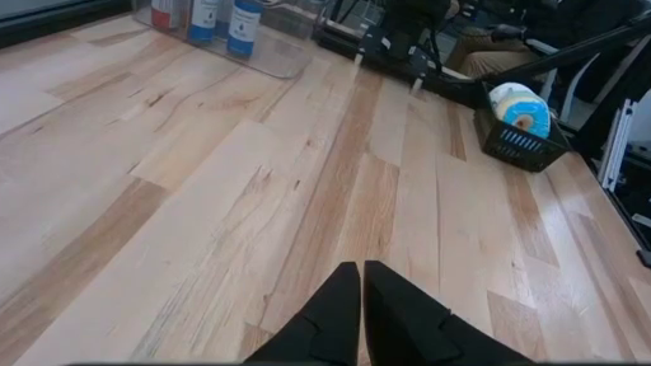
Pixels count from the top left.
- What's the spatial distance between pixel (73, 206) and the basket at pixel (515, 115)?
- 52.1 cm
- In this picture, how far from the camera is the basket at pixel (515, 115)?
- 55.6 cm
- Is pixel (576, 183) more distant from the camera than 100 cm?
- no
- At what distance from the camera does pixel (176, 270) appear?
- 25.9 cm
- So how far away from us is pixel (313, 48) in this picture?
- 68.8 cm
- which one is more distant pixel (73, 206) or pixel (50, 337)
- pixel (73, 206)
